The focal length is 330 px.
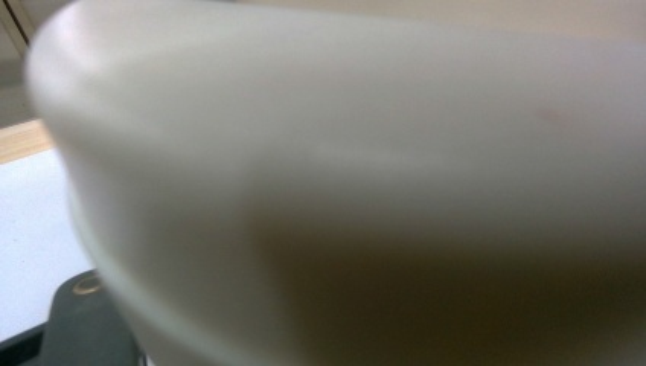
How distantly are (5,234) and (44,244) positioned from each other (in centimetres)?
2.4

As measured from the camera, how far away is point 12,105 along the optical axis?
1.041 meters

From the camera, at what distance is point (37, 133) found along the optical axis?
26.7cm

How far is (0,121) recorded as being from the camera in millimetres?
1037

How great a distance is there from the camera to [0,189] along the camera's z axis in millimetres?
182

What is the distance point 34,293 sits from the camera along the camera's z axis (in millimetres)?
135

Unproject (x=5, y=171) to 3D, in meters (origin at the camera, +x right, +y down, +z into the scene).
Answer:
(-0.188, -0.007, 0.194)

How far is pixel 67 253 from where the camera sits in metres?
0.150

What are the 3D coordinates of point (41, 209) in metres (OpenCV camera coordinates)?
(-0.147, 0.014, 0.171)

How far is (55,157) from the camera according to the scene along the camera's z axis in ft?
0.675

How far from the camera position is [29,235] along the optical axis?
0.518ft

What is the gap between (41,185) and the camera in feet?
0.610

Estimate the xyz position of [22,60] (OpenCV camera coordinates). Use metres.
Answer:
(-0.927, -0.379, 1.012)
